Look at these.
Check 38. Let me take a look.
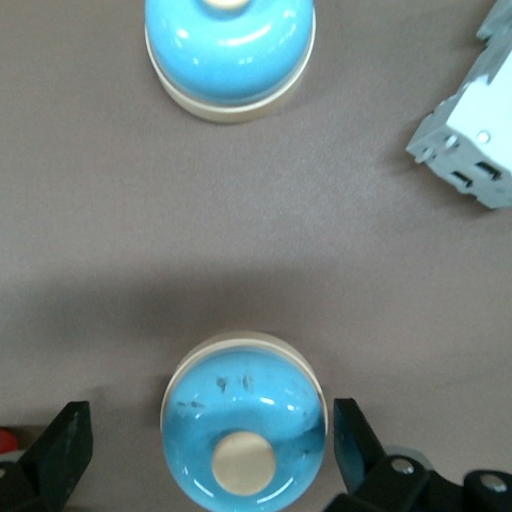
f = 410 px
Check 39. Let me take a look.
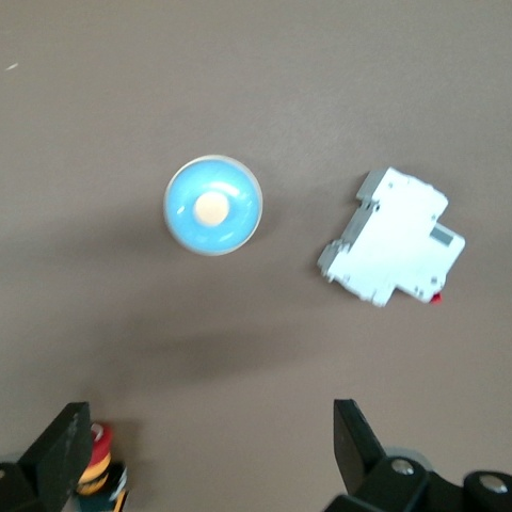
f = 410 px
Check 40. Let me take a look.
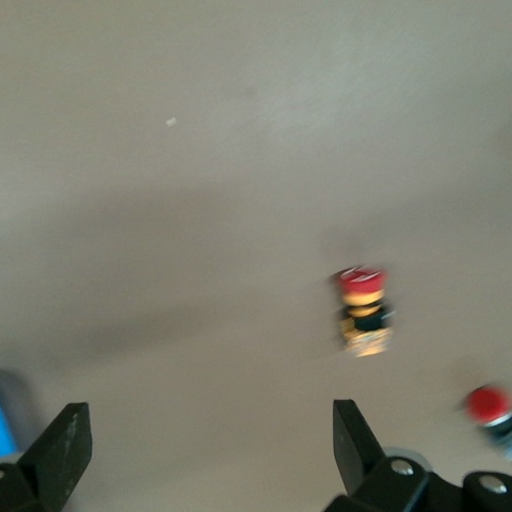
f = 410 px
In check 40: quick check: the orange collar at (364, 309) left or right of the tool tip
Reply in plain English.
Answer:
For the orange collar at (364, 309), it's right.
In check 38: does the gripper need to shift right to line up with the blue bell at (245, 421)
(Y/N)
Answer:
Y
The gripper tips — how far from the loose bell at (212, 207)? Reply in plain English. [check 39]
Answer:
About 4.6in straight-line.
